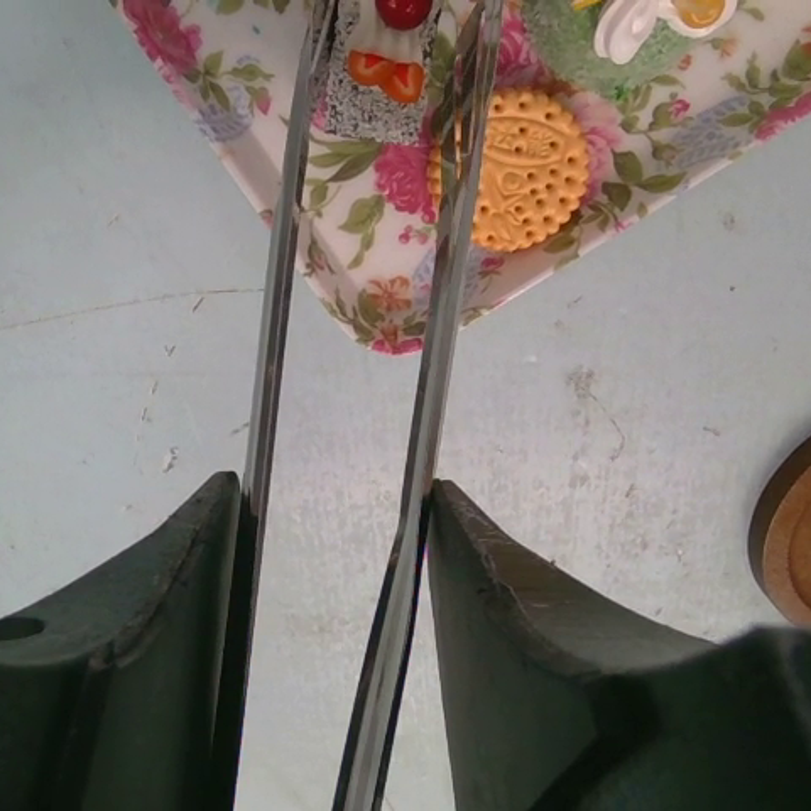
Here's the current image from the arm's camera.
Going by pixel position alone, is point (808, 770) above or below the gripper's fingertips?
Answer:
below
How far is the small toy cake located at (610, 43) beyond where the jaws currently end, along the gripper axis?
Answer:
108 mm
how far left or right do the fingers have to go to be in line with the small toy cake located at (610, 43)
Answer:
right by 70 mm
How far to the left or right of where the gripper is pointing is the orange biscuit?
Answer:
right by 59 mm
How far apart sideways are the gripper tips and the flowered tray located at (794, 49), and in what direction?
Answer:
right by 137 mm
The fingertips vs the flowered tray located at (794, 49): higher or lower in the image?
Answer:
lower
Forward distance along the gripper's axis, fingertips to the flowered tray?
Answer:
139 mm
